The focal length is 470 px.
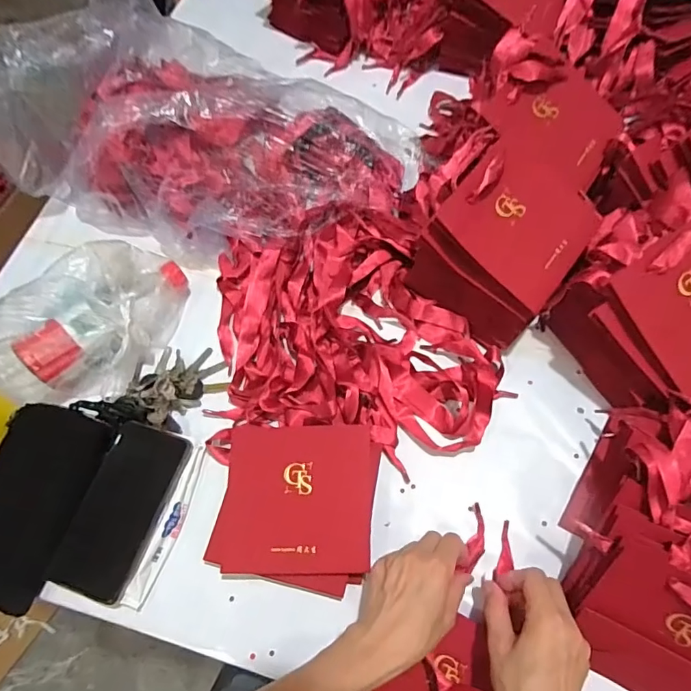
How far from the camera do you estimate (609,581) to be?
0.344 meters

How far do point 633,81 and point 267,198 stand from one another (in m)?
0.494

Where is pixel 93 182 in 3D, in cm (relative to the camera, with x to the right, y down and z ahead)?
(-30.3, -18.8, 63.5)

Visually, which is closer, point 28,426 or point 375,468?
point 375,468

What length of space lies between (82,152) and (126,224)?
8.3 cm

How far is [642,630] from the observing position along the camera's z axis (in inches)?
13.34

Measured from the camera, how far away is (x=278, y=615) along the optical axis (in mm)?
422

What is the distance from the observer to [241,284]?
599 mm

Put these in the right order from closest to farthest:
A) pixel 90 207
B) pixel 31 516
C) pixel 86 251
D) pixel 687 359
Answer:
1. pixel 687 359
2. pixel 31 516
3. pixel 86 251
4. pixel 90 207

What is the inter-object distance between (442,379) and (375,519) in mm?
166

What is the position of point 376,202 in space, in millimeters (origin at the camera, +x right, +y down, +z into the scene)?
(40, -165, 606)

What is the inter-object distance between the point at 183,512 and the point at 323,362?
0.212m

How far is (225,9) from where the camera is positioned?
2.720 ft

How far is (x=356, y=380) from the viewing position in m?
0.497

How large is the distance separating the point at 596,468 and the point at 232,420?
1.248 ft

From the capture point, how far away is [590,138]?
560 millimetres

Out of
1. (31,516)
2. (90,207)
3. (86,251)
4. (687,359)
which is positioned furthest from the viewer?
(90,207)

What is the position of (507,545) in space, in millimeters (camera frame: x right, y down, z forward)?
(158, 196, 426)

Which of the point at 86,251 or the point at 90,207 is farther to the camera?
the point at 90,207

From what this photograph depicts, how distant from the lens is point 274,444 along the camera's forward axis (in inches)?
18.47

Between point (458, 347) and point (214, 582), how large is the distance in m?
0.349

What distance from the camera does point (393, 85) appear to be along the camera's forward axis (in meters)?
0.748

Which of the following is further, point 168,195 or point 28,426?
point 168,195
